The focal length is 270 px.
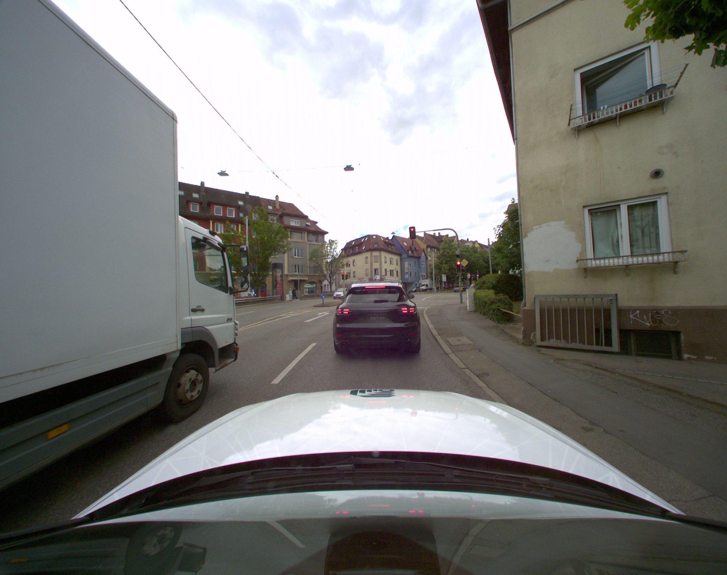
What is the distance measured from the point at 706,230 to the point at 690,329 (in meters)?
1.73

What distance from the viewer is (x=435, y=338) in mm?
7685

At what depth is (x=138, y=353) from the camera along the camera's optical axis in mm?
2398

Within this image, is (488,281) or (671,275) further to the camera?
(488,281)

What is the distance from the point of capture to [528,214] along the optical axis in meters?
6.34

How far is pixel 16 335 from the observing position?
5.14 ft

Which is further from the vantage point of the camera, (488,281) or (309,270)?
(309,270)

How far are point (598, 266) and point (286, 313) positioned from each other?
14611 mm

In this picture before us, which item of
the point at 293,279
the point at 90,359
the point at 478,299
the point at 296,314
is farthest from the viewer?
the point at 293,279

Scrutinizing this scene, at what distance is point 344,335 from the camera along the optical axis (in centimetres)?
569

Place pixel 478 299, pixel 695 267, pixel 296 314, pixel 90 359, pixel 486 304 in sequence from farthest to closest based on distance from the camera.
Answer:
1. pixel 296 314
2. pixel 478 299
3. pixel 486 304
4. pixel 695 267
5. pixel 90 359

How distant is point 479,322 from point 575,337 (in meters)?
3.69

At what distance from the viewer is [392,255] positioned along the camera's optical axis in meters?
74.9

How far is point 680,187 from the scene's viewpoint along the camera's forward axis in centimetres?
499

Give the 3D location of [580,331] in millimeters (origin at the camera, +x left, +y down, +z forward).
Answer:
(-4440, 948, 5693)

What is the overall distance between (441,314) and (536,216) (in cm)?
696

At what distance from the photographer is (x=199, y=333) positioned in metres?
3.49

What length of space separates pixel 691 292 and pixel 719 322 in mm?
586

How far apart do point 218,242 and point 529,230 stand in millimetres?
6416

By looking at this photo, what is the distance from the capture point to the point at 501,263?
16.6 metres

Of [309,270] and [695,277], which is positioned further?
[309,270]

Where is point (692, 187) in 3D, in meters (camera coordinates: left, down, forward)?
(-5.82, -1.75, 4.89)

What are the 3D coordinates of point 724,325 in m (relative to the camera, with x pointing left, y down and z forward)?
(-6.02, 0.67, 4.60)
